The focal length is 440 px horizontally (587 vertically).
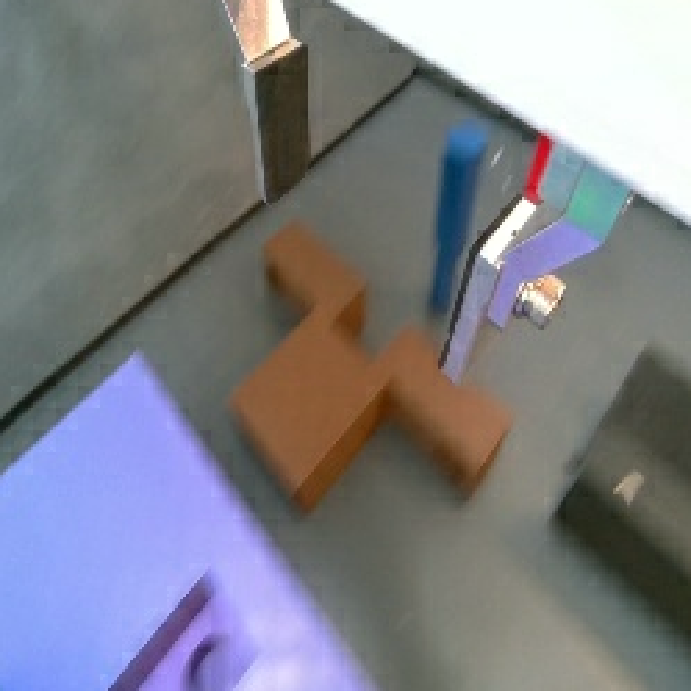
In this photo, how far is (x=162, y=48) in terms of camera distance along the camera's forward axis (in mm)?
313

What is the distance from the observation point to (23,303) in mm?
274

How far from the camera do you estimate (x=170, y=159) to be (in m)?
0.319

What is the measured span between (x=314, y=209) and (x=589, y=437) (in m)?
0.234

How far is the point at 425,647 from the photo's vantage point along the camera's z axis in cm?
20.9

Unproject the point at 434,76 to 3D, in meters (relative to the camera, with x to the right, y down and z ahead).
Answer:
(0.091, -0.208, 0.446)

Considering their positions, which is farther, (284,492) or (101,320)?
(101,320)

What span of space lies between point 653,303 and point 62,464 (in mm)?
367

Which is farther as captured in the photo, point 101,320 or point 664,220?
point 664,220

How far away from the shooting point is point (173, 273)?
0.332 metres

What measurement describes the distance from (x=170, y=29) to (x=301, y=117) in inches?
8.50

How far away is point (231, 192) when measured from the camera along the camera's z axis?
345 mm

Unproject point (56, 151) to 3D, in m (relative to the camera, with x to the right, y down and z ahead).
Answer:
(-0.192, -0.097, 0.282)

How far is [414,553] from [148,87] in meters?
0.298

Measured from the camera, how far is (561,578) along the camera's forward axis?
22.2cm

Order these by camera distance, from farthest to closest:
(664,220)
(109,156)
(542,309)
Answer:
1. (664,220)
2. (109,156)
3. (542,309)

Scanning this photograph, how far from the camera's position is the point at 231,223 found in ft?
1.148

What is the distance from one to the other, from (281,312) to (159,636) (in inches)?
6.99

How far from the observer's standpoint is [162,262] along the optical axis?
0.318m

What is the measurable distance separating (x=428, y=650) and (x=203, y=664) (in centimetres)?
10.4

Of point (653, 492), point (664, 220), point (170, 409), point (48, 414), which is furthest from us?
point (664, 220)

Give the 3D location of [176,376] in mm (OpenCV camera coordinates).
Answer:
(-113, 15, 288)
